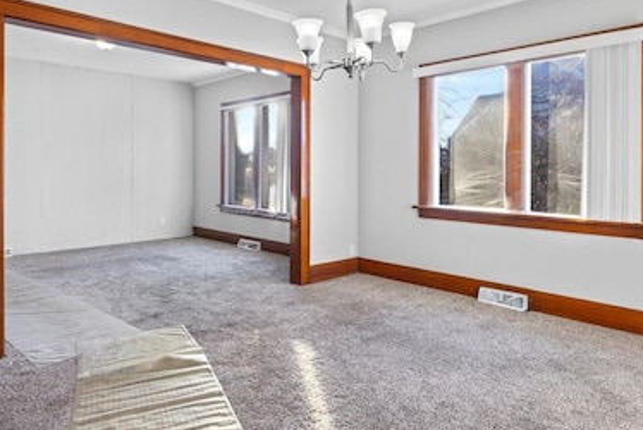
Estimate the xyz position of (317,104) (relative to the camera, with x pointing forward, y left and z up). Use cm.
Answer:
(480, 5, 113)

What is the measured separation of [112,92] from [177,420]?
683 cm

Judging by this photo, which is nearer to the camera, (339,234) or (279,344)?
(279,344)

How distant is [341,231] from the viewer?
204 inches

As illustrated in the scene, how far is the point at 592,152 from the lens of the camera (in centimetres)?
356

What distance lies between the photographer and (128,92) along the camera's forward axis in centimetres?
716

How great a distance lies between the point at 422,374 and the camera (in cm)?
282

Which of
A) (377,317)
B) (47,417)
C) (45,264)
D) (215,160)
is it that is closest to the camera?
(47,417)

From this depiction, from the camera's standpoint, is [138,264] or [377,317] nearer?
[377,317]

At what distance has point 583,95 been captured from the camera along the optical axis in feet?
12.0

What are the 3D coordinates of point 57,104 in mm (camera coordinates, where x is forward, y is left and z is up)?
(6525, 3648, 1546)

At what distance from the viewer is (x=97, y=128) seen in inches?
273

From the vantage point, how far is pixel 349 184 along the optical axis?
205 inches

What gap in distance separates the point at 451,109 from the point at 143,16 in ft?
9.30

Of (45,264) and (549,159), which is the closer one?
(549,159)

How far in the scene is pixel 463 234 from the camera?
446 cm

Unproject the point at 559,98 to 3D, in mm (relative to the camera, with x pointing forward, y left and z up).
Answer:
(3831, -1898, 938)

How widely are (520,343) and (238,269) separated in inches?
125

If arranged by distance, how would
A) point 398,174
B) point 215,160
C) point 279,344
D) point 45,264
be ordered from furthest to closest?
point 215,160 > point 45,264 > point 398,174 > point 279,344

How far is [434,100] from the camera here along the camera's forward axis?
15.2 feet

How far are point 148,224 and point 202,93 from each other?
7.42 ft

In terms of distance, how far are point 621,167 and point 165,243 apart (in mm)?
6028

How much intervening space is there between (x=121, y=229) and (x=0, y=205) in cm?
449
